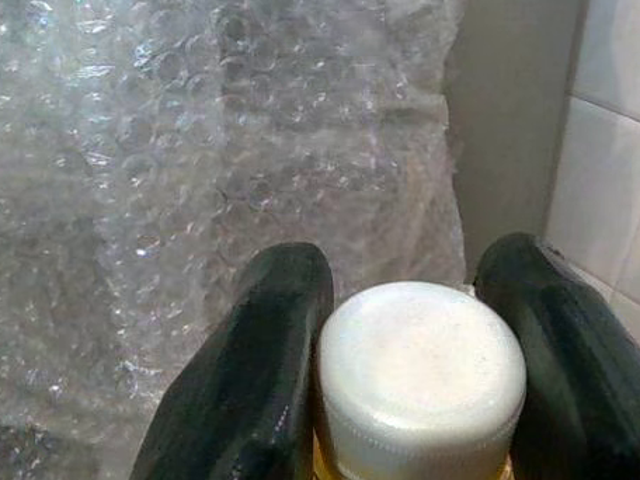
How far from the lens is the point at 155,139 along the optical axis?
165 millimetres

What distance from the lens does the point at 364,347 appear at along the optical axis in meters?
0.074

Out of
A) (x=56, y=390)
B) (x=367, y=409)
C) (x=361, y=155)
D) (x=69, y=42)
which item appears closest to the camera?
(x=367, y=409)

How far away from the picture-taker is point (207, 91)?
0.171 m

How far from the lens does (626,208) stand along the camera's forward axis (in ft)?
2.038

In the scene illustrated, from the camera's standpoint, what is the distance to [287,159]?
0.199 m

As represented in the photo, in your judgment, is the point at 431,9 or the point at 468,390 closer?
the point at 468,390

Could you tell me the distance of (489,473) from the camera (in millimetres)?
71

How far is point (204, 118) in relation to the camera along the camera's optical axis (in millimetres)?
172

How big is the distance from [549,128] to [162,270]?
47.2 centimetres

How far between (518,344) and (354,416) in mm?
25

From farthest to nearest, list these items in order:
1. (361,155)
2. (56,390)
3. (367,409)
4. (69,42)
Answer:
1. (361,155)
2. (56,390)
3. (69,42)
4. (367,409)

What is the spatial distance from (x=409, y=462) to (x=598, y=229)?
0.685m

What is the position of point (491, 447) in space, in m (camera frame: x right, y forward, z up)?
(0.021, 0.067, -0.025)

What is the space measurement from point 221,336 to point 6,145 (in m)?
0.109

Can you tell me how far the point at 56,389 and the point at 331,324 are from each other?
132mm

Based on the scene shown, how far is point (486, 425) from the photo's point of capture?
6.6 cm

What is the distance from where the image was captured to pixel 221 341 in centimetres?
6.9

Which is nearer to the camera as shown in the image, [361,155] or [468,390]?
[468,390]

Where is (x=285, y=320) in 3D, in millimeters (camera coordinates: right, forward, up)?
(-4, 71, -10)

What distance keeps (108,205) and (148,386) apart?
6.0 cm

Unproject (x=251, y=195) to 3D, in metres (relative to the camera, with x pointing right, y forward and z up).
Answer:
(-0.023, 0.192, 0.015)
